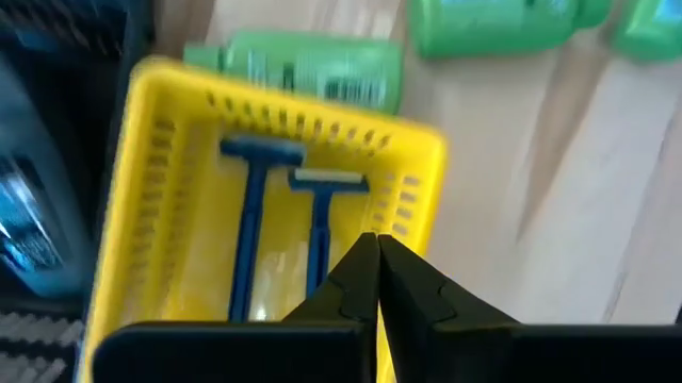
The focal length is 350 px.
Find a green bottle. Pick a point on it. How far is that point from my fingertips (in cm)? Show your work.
Where the fingertips would meet: at (374, 254), depth ≈ 11.0 cm
Green bottle: at (458, 27), depth ≈ 16.1 cm
Ahead = object depth - fingertip depth = 16.1 - 11.0 = 5.1 cm
Right of the fingertips ≈ 4.4 cm
Down from the fingertips ≈ -9.8 cm
Straight-line distance = √(ahead² + right² + down²) = √(5.1² + 4.4² + (-9.8)²) = 11.9 cm
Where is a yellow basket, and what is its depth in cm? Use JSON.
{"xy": [168, 243], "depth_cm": 15.7}
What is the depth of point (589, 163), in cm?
20.4
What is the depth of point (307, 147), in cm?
16.7
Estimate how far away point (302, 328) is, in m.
0.035
